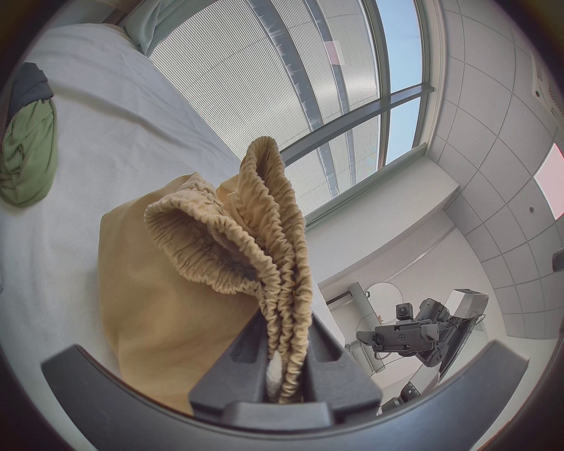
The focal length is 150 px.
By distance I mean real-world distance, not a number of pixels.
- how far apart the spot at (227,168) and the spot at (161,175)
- 476 mm or so.
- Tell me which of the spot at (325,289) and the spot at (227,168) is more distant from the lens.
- The spot at (325,289), by depth.
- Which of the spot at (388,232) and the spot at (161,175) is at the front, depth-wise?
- Should be the spot at (161,175).
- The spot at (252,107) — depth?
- The depth is 926 mm.
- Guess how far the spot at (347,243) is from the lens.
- About 1936 mm from the camera.
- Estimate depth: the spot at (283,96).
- I'd say 938 mm.
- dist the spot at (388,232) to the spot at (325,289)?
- My estimate is 1377 mm.
